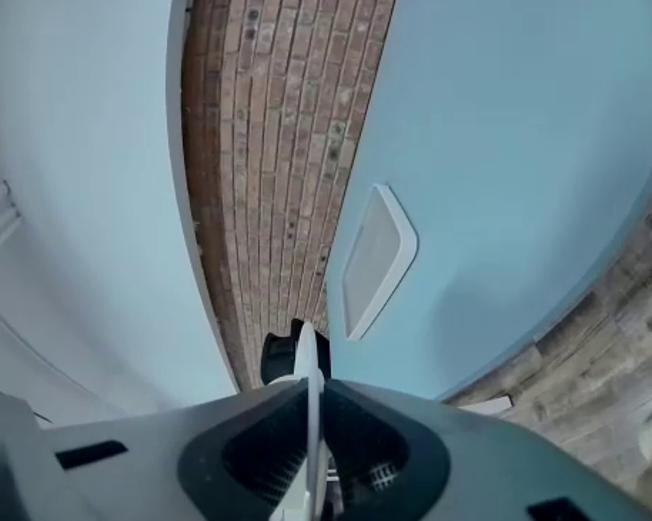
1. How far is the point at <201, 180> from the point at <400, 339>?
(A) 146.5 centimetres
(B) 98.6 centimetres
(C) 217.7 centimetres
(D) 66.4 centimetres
B
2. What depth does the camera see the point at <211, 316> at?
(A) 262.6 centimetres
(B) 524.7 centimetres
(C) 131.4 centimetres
C
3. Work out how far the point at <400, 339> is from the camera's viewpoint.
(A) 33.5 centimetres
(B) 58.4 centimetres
A
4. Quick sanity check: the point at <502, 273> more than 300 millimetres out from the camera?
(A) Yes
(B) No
B
